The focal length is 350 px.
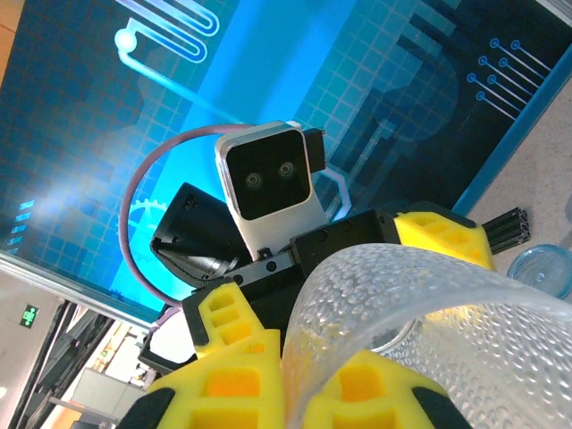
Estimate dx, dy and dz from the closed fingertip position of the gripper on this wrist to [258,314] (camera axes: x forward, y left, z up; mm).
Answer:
(92, 16, -16)

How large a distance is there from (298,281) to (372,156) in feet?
1.952

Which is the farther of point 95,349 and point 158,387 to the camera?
point 95,349

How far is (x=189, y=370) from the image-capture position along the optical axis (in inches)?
2.72

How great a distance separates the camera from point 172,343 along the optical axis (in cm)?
44.3

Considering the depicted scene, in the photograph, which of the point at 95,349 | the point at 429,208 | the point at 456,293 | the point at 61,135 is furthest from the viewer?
the point at 95,349

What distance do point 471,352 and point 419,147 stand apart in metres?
0.701

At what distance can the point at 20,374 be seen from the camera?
4846 millimetres

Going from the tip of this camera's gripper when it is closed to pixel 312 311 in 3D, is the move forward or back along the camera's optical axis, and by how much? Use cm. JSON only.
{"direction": "back", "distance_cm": 1.7}

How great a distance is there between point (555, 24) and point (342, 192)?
0.522m

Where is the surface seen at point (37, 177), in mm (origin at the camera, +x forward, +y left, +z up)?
(731, 527, 86)

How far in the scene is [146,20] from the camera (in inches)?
25.30

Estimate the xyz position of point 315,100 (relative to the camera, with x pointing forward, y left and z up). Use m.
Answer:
(0.705, -0.058, 0.237)

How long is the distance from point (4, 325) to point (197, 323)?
5720mm

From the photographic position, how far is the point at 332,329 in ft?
0.212

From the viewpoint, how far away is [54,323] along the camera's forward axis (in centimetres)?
489.3

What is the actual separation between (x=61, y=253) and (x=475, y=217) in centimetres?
89.8

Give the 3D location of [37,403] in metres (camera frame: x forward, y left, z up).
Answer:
(4.981, 3.584, -2.666)

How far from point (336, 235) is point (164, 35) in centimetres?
63.5

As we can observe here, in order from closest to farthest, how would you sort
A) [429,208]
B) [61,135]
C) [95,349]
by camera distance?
[429,208], [61,135], [95,349]

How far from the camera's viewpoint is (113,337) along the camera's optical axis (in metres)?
5.427

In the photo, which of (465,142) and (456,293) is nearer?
(456,293)

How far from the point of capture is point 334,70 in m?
0.687

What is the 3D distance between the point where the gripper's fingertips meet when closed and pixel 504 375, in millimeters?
62

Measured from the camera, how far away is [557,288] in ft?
0.993

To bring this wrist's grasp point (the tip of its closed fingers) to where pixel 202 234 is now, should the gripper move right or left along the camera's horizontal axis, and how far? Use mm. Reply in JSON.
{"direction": "left", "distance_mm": 62}

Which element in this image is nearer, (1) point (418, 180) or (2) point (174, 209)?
(2) point (174, 209)
